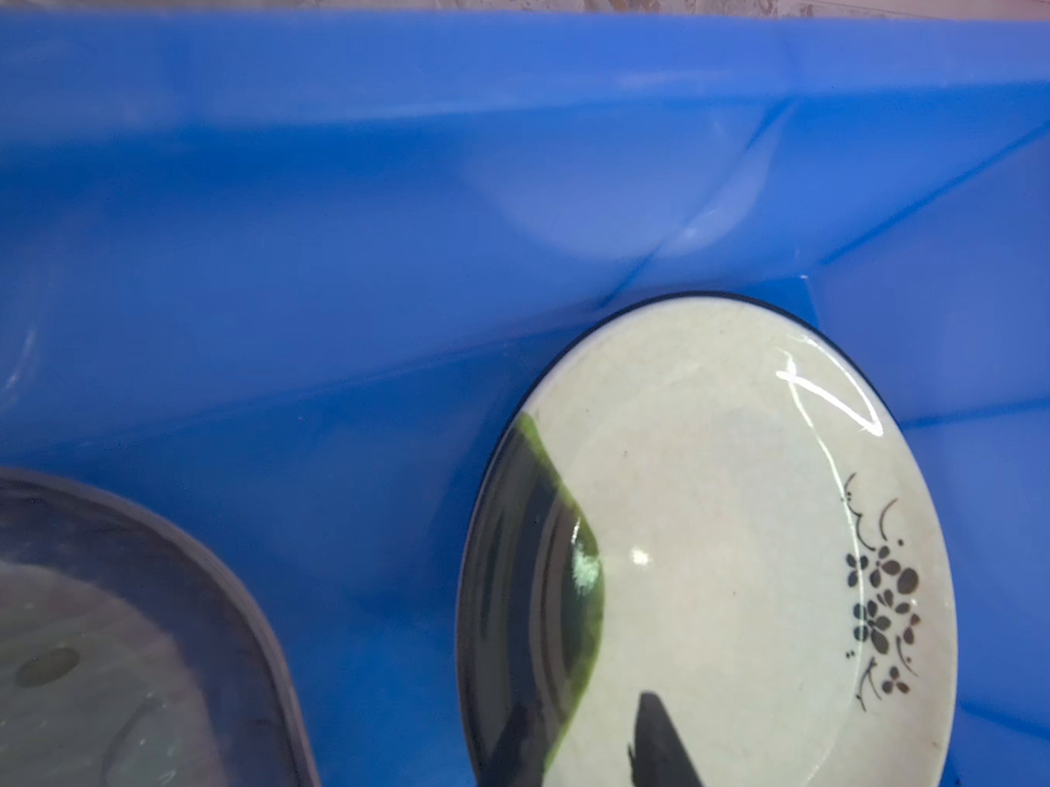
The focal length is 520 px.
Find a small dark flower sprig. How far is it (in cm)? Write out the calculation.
Position in the image: (873, 622)
Edge pixels: (859, 593), (917, 589)
Apparent size = √((917 − 859)² + (593 − 589)²) = 58 px
Physical size ≈ 1.8 cm
Depth = focal length × physical size / apparent size = 520 × 1.8 / 58 = 16.1 cm
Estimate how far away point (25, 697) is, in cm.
9.3
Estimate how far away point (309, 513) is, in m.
0.127
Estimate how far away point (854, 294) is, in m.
0.174
